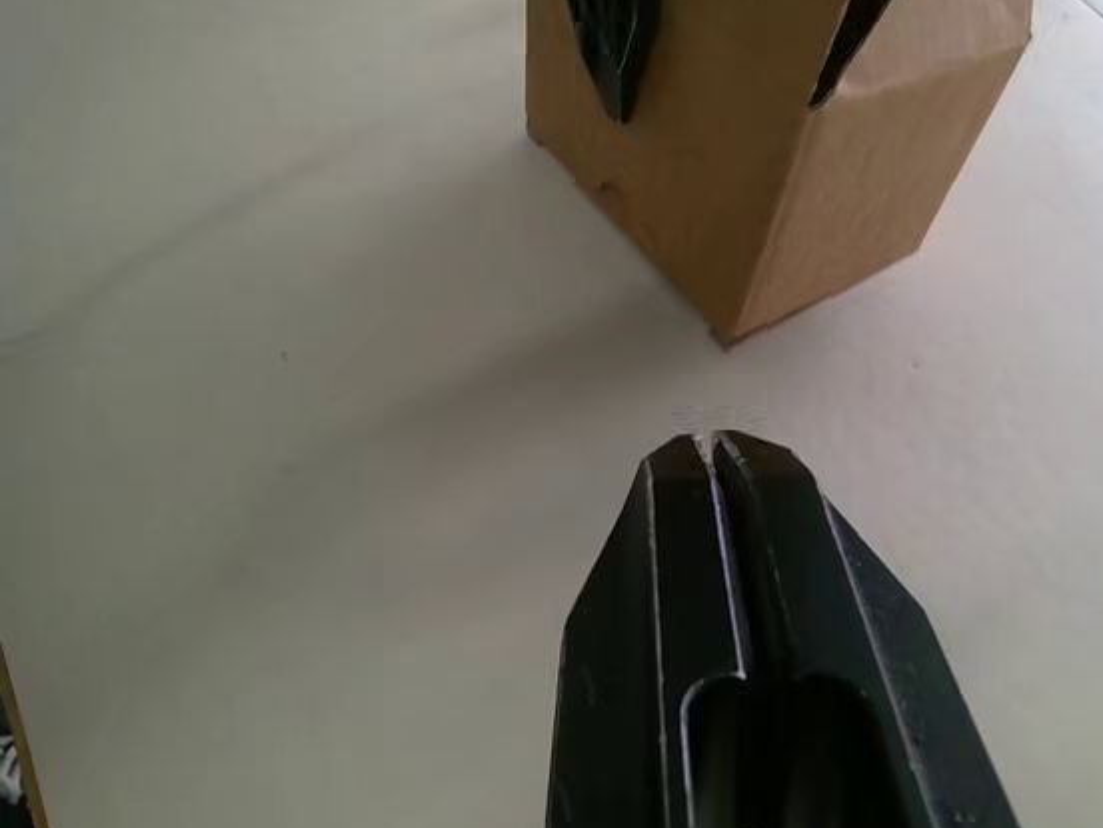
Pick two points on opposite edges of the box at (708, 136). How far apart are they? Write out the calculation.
Actual span ≈ 11.6 cm
Endpoints: (528, 136), (978, 136)
Apparent span = 978 − 528 = 450 px
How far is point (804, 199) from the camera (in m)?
0.156
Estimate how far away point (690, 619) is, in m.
0.064
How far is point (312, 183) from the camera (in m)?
0.208
